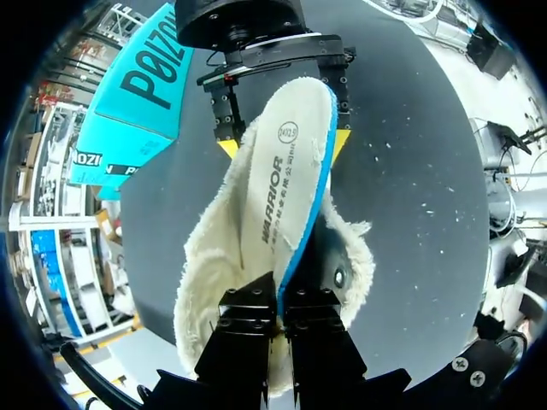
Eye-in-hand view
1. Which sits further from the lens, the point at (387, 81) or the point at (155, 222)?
point at (155, 222)
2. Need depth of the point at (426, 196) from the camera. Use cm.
13.3
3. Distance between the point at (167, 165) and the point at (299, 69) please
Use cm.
23.0
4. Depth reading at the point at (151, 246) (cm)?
24.4
